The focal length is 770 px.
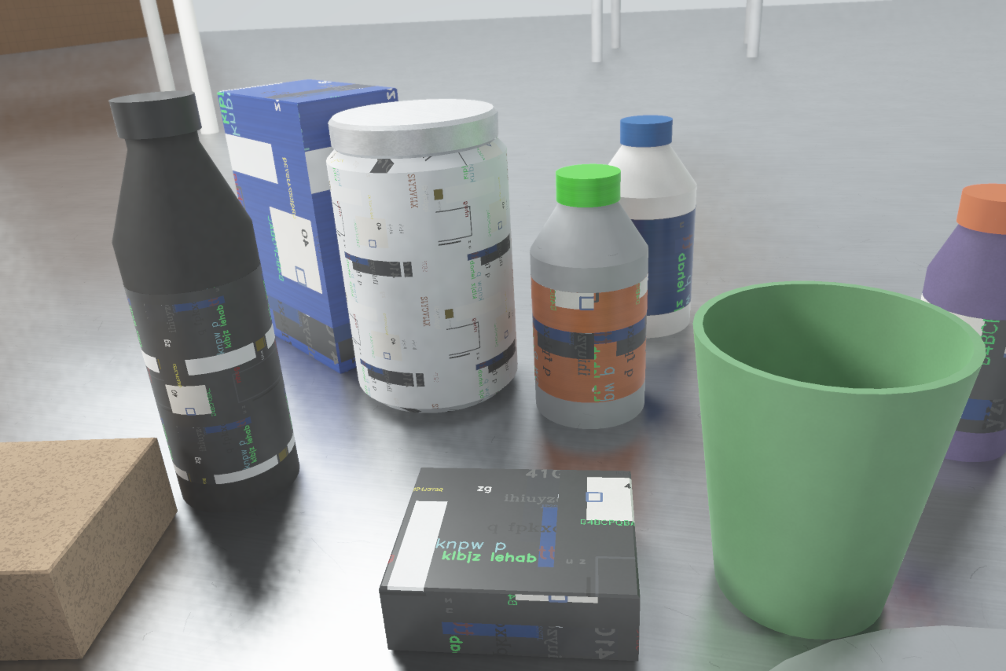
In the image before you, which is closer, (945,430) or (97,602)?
(945,430)

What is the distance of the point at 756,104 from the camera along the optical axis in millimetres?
1245

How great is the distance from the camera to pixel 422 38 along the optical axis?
3.21 meters

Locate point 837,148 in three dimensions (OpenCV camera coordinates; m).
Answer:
(0.397, -0.222, 0.920)

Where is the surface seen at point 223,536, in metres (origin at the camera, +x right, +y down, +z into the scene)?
(-0.116, 0.084, 0.322)

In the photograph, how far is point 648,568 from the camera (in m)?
0.29

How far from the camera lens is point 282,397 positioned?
342mm

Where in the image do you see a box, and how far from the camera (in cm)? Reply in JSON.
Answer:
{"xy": [515, 565], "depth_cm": 25.6}

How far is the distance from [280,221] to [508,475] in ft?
0.74

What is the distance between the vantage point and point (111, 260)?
67.4 centimetres

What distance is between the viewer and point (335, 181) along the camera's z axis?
0.37 metres

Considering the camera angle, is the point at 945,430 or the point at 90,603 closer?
the point at 945,430

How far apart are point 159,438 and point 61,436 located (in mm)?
55

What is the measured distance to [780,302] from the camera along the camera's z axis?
27.8 centimetres

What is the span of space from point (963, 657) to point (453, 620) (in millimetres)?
155

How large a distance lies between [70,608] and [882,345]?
291mm

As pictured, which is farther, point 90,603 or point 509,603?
point 90,603

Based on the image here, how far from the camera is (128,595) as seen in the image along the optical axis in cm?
29.3
